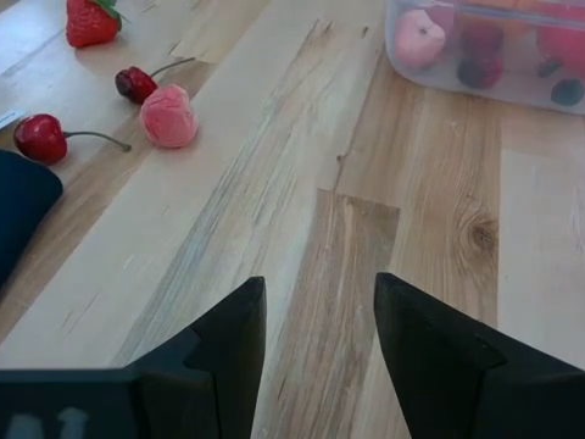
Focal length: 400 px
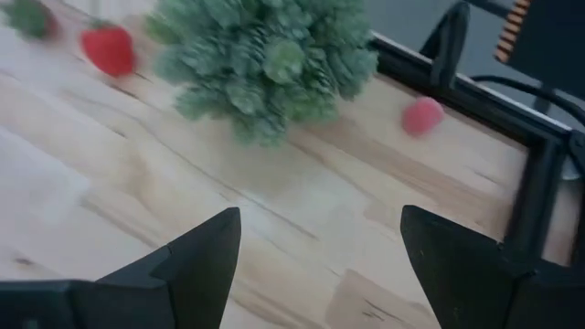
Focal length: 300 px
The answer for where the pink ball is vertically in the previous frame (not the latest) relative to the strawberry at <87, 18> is down.
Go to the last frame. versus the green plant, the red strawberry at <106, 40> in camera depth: farther
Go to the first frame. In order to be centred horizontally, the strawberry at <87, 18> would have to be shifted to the right.
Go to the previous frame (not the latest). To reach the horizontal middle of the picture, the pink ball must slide right.
